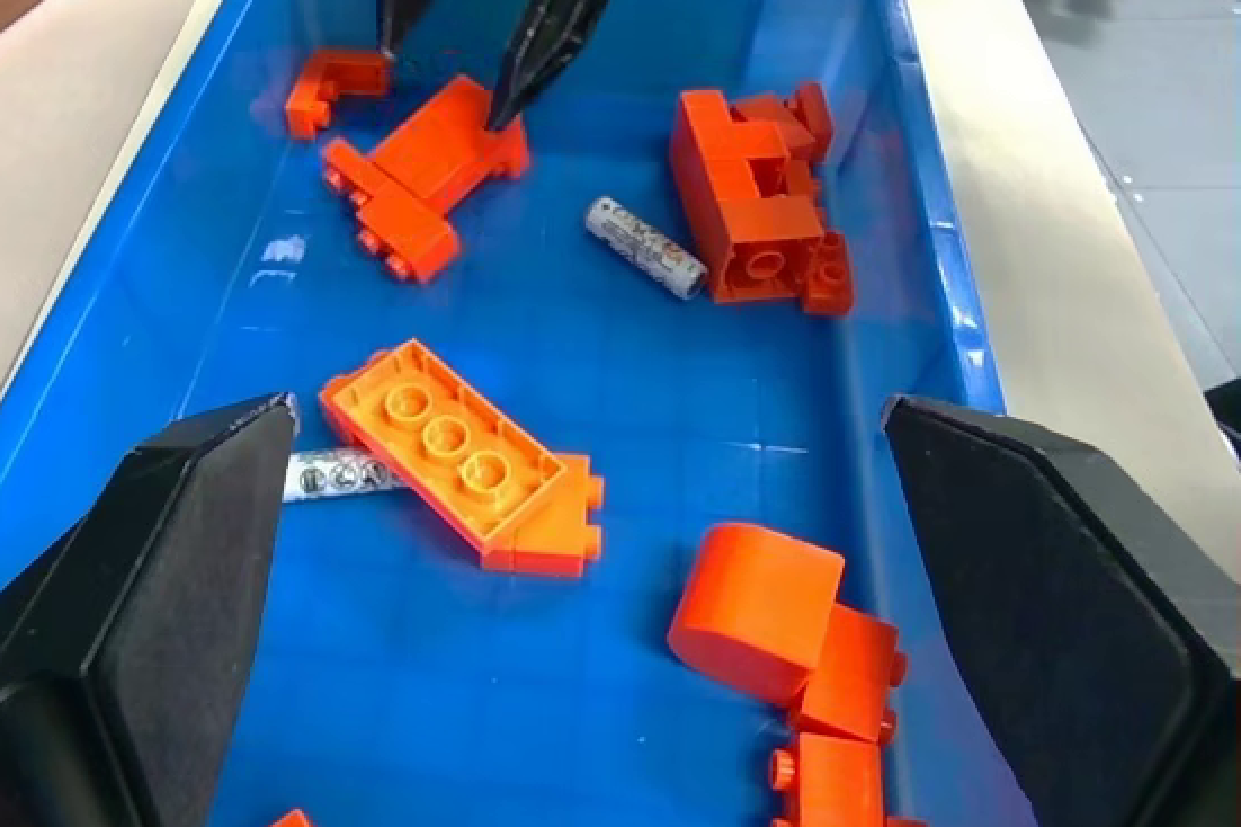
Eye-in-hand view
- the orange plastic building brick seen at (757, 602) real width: 3 cm
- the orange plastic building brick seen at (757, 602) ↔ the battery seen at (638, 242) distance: 13 cm
